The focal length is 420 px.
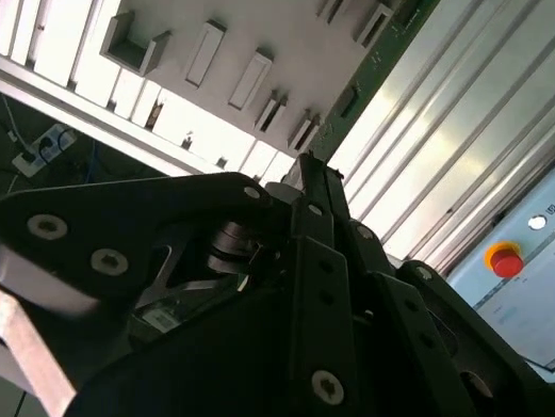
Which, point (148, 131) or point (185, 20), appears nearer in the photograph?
point (185, 20)

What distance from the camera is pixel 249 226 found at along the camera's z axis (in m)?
0.110

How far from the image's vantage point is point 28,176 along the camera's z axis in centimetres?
139.1

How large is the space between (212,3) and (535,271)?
1.380ft

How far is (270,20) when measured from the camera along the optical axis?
1.165ft

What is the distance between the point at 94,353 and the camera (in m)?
0.070

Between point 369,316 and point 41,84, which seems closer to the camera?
point 369,316

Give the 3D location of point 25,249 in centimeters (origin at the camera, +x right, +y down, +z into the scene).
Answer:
(-4.1, 0.7, 6.8)

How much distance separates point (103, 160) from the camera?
1352 millimetres

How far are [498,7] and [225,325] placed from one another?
38.3 centimetres

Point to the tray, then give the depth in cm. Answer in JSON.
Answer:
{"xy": [258, 17], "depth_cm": 35.4}

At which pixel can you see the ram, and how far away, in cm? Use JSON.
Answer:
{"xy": [374, 71], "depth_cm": 17.0}

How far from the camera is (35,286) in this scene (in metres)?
0.069

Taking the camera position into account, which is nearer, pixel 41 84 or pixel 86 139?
pixel 41 84

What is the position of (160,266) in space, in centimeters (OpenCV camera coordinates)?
(-2.7, 1.3, 9.8)

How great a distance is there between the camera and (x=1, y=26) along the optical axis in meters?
0.378

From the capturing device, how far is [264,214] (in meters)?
0.115

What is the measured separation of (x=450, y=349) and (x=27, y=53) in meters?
0.432

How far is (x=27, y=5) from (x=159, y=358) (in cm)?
41.5
